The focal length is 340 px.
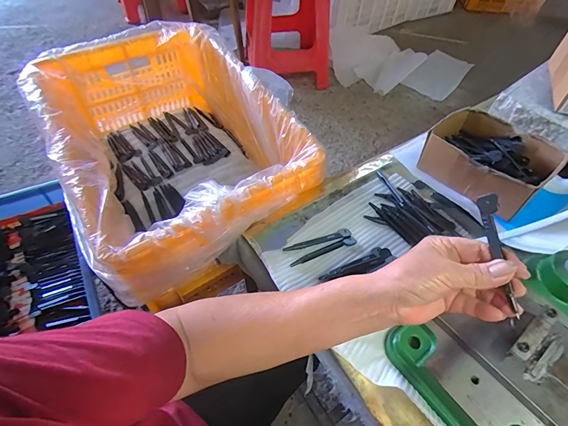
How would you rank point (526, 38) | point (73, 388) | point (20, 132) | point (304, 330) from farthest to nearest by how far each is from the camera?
point (526, 38) → point (20, 132) → point (304, 330) → point (73, 388)

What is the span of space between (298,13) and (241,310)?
1568 millimetres

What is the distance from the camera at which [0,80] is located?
4.274ft

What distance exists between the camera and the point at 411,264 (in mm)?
282

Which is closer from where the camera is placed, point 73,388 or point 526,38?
point 73,388

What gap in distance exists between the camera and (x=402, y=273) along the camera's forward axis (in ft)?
0.916

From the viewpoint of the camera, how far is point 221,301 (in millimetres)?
321

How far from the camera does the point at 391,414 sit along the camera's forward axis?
0.337 meters

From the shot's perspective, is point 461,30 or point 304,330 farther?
point 461,30

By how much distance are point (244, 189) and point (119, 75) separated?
41.4cm

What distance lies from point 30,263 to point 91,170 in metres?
0.293

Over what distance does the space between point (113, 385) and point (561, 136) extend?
645 millimetres

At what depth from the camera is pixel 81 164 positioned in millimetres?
479

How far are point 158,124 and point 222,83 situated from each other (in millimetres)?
202

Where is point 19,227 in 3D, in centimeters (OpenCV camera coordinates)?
(-52.4, 2.9, 67.2)

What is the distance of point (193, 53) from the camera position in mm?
718

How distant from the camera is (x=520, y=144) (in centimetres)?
49.6

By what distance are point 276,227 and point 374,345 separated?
0.197 meters

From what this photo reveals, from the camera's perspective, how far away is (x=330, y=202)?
0.504 meters

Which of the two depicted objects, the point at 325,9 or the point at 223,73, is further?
the point at 325,9

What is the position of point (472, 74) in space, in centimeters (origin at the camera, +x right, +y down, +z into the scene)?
(87.9, -64.4, 157.2)

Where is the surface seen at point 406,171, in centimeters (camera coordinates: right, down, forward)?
(19.8, -6.7, 54.2)

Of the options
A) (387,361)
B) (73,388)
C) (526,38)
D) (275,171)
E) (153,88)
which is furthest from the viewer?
(526,38)
